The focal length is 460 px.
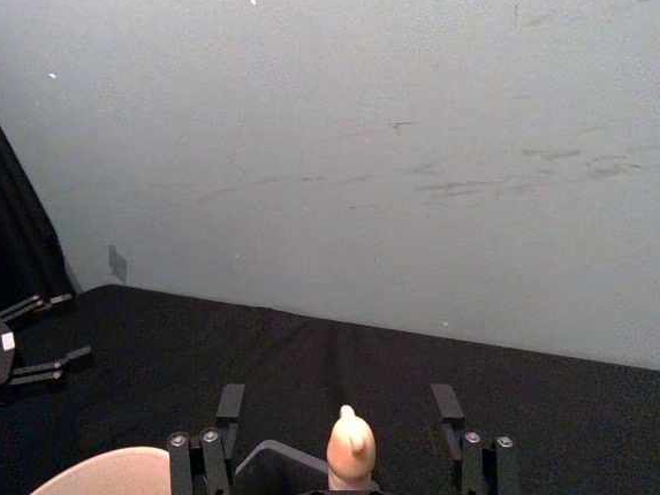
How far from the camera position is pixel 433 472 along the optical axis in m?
0.323

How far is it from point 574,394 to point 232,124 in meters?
0.428

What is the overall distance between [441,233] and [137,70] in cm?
43.0

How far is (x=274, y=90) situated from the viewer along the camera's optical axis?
1.527ft

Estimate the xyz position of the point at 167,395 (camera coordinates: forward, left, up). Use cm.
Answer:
(47.9, 17.5, -16.0)

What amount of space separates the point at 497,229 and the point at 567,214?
0.057 meters

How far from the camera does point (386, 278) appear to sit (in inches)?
19.19

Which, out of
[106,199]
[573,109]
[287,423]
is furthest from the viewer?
[106,199]

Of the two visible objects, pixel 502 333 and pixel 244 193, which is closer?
pixel 502 333

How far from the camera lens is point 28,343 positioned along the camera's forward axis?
2.278 ft

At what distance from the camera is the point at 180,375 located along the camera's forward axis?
506 mm

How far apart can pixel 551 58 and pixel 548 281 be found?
7.06 inches

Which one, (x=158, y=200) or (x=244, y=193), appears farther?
(x=158, y=200)

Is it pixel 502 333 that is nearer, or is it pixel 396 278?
pixel 502 333

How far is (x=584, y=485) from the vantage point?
0.291 m

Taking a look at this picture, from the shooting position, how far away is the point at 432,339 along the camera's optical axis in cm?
46.3

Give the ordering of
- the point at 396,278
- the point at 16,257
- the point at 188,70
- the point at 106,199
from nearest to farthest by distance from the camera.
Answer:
the point at 396,278, the point at 188,70, the point at 106,199, the point at 16,257

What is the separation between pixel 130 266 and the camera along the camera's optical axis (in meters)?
0.793

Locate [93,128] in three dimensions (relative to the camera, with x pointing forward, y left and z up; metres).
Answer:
(0.676, 0.358, 0.181)

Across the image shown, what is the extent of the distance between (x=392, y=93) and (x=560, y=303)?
23.3 centimetres

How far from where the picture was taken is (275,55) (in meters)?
0.447

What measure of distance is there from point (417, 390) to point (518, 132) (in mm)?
230

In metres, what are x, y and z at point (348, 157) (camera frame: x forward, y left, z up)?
(0.450, -0.018, 0.089)
